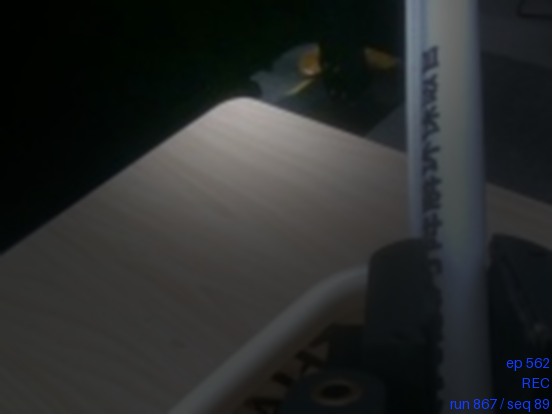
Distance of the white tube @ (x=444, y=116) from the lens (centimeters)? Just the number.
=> 11.1
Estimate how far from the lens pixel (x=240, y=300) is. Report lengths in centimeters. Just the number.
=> 39.2
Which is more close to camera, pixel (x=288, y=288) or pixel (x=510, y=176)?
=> pixel (x=288, y=288)
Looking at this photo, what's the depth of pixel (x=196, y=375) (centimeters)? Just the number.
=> 35.9
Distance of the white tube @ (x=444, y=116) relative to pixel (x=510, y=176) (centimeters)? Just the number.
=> 128.0
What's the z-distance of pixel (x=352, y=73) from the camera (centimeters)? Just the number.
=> 160.1
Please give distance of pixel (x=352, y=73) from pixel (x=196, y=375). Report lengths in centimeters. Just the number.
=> 133.7
